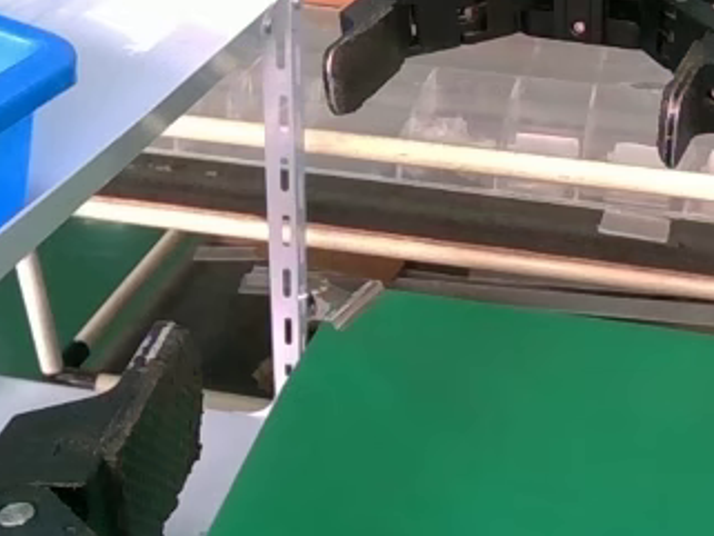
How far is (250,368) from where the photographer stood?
4.885ft

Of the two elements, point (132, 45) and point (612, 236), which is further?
point (612, 236)

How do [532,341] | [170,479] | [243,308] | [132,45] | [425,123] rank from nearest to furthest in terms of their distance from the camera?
1. [170,479]
2. [132,45]
3. [532,341]
4. [425,123]
5. [243,308]

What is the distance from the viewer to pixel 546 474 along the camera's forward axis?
2.146 ft

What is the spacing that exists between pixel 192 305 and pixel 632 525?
43.84 inches

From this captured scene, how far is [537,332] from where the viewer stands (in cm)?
79.2

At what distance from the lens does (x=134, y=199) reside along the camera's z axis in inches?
43.45

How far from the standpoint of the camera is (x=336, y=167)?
1063 mm

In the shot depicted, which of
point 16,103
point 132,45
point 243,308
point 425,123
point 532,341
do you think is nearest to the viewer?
point 16,103

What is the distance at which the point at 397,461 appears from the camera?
0.667 m

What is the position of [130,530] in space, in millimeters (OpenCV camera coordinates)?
(-28, 33, 125)

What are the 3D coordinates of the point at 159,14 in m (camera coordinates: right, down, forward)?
(-0.113, -0.148, 0.587)

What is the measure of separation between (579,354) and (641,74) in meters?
0.579

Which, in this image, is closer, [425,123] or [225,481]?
[225,481]

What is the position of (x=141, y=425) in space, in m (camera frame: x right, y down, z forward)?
(-0.028, 0.021, 0.132)

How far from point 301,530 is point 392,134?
554 mm

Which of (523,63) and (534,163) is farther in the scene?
(523,63)

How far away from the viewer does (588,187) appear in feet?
3.279

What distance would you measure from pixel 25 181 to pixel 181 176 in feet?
2.420

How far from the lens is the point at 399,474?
2.153 ft

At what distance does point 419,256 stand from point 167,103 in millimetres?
541

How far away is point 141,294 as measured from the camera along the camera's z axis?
165.8cm

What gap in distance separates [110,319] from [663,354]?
3.352 ft
